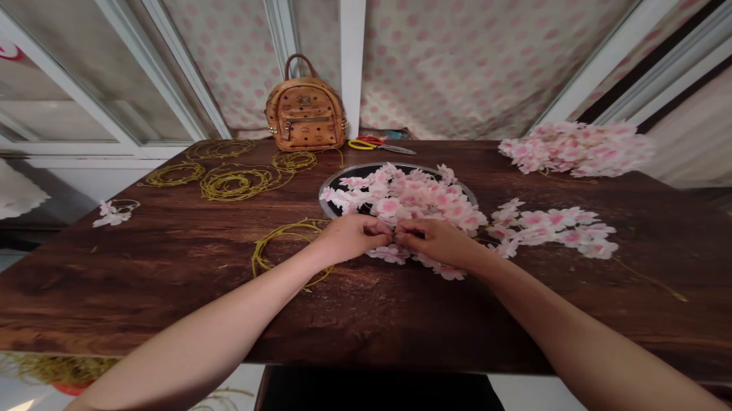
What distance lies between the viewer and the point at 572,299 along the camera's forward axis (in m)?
0.295

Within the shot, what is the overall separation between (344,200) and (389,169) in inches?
6.45

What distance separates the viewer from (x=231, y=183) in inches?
17.62

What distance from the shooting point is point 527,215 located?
0.369 metres

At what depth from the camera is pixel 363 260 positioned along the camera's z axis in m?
0.310

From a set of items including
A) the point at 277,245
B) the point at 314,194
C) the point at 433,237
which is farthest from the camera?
the point at 314,194

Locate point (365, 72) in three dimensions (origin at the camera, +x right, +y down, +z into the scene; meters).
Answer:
(-0.004, -0.517, 0.636)

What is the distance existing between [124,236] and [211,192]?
0.556ft

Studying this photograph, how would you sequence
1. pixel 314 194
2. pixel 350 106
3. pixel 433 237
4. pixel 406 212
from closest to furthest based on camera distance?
pixel 433 237 → pixel 406 212 → pixel 314 194 → pixel 350 106

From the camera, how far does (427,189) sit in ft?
1.190

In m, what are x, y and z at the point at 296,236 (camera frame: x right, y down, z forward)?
(-0.116, 0.069, 0.334)

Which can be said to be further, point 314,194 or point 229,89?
point 229,89

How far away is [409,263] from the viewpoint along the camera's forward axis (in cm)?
31.0

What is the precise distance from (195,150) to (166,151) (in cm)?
30.0

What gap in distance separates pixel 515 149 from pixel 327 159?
1.457 ft

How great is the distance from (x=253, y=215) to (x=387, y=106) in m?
0.628

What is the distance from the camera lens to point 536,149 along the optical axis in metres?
0.528

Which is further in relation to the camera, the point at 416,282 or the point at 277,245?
the point at 277,245

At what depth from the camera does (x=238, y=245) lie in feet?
1.023

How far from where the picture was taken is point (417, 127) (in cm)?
80.7

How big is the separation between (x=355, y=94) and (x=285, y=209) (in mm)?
464

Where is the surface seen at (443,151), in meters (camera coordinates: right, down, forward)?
(0.213, -0.198, 0.624)

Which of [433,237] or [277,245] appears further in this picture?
[277,245]
